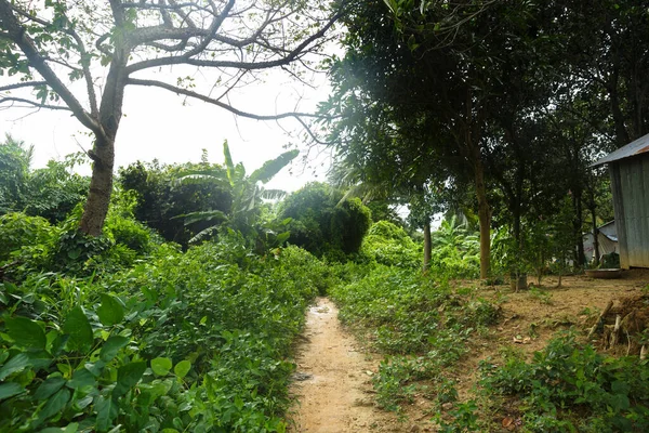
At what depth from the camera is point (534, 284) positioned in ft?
30.0

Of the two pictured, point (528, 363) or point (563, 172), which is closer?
point (528, 363)

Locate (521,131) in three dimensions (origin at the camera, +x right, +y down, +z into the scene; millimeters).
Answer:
(5208, -2240, 10836)

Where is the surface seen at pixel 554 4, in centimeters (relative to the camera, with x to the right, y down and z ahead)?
(515, -474, 921)

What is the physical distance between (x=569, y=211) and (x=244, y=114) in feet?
21.6

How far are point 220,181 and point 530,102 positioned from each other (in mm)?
9496

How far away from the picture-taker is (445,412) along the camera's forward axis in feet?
12.5

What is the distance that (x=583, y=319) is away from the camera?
5246mm

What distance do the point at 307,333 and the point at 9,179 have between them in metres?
13.7

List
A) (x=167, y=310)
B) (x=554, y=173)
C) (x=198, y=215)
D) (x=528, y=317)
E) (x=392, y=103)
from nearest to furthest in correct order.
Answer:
(x=167, y=310) < (x=528, y=317) < (x=392, y=103) < (x=554, y=173) < (x=198, y=215)

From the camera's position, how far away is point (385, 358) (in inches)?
200

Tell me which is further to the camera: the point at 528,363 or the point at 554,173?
the point at 554,173

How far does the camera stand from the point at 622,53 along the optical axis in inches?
462

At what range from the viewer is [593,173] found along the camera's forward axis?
15828 millimetres

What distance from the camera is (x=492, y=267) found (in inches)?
395

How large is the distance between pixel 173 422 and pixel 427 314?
208 inches

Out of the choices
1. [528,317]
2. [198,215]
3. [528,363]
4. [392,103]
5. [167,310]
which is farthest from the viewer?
[198,215]

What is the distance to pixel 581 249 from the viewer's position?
50.0ft

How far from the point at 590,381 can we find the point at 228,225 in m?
11.2

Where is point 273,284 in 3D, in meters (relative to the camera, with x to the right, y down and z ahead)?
(-1.06, 1.40, 8.51)

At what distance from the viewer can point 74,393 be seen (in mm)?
1504

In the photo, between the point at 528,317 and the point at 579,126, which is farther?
the point at 579,126

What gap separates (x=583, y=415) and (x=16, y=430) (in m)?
3.82
